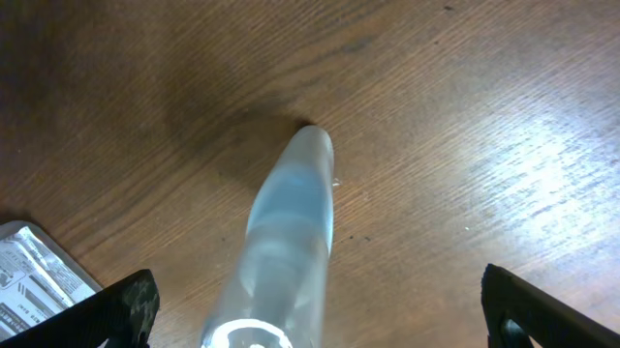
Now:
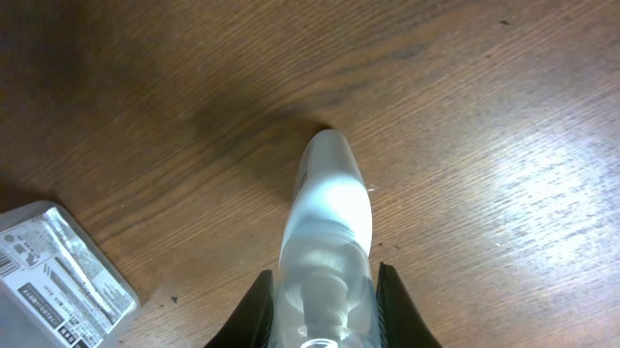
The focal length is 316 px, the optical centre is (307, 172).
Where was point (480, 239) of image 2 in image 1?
[448, 224]
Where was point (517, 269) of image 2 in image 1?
[488, 251]
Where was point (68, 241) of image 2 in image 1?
[43, 258]
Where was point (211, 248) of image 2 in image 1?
[187, 254]
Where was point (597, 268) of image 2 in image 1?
[565, 243]
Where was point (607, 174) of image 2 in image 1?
[565, 150]
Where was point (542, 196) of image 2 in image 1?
[504, 177]
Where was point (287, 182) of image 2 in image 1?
[252, 183]
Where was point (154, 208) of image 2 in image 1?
[127, 219]
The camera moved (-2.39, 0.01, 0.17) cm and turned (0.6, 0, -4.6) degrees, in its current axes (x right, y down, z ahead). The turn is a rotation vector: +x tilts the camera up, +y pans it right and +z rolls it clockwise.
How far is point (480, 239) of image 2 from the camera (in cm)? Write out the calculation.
In image 1: (448, 224)
Lens distortion: small
Without the rotation = (448, 224) rotated by (-0.6, 0, 4.6) degrees = (444, 239)
Parallax in x = 444 − 480 = -36 px
Pixels from centre = 444 − 307 = 137 px
Depth = (focal length × move right − pixels from centre × move ahead) ÷ parallax = (316 × (-2.39) − 137 × 0.17) ÷ (-36) = (-755.24 − 23.29) ÷ (-36) = -778.53 ÷ (-36) = 21.6 cm
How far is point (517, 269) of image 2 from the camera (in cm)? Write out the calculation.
In image 1: (488, 251)
Lens distortion: small
Without the rotation = (488, 251) rotated by (-0.6, 0, 4.6) degrees = (481, 269)
Parallax in x = 481 − 517 = -36 px
Pixels from centre = 481 − 307 = 174 px
Depth = (focal length × move right − pixels from centre × move ahead) ÷ parallax = (316 × (-2.39) − 174 × 0.17) ÷ (-36) = (-755.24 − 29.58) ÷ (-36) = -784.82 ÷ (-36) = 21.8 cm
